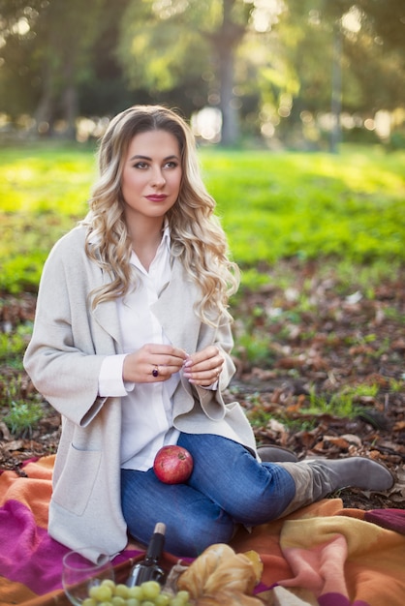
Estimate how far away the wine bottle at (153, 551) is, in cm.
224.2
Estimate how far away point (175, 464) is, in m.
2.73
